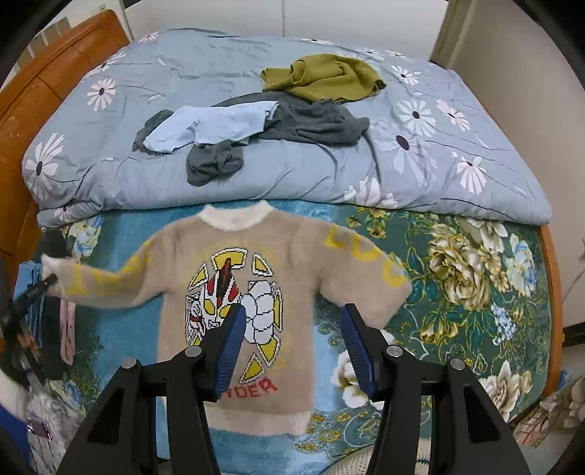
* **spatial distance the beige fuzzy sweater at (252, 292) to the bunched grey-blue floral quilt at (402, 154):** 45.5cm
* **spatial distance the floral blanket at (475, 292) to pixel (419, 147):** 38.0cm
* **spatial distance pixel (257, 183) to pixel (460, 166):** 51.0cm
